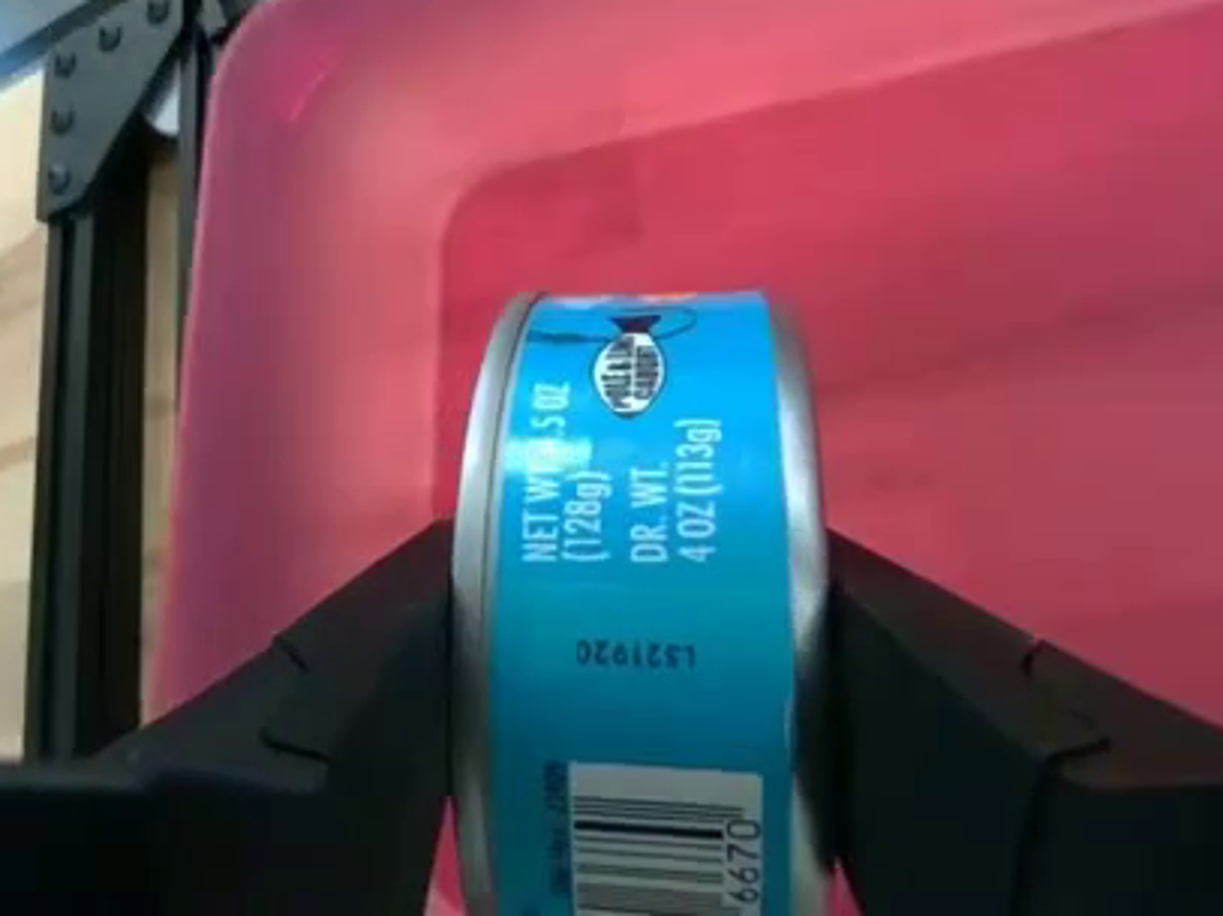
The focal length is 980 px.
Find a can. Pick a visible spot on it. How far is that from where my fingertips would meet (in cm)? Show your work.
Where the fingertips would meet: at (627, 554), depth ≈ 11.0 cm
Can: at (638, 650), depth ≈ 8.4 cm
Forward = object depth - fingertip depth = 8.4 - 11.0 = -2.6 cm
Right of the fingertips ≈ -0.1 cm
Down from the fingertips ≈ 0.4 cm
Total distance = sqrt(forward^2 + right^2 + down^2) = sqrt((-2.6)^2 + (-0.1)^2 + 0.4^2) = 2.6 cm
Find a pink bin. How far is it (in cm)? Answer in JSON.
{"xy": [1032, 94], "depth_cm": 17.9}
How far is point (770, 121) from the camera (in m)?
0.203
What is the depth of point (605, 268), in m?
0.215
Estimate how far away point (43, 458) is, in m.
0.266
